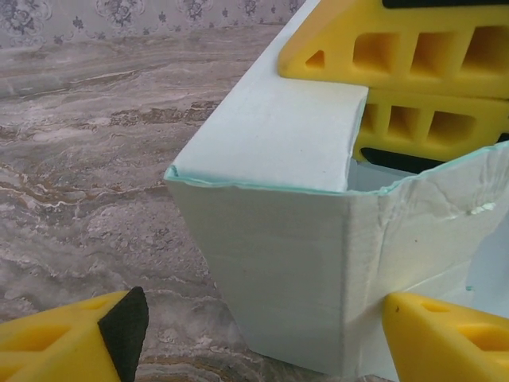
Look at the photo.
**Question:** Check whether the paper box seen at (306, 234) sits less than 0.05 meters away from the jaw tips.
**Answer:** yes

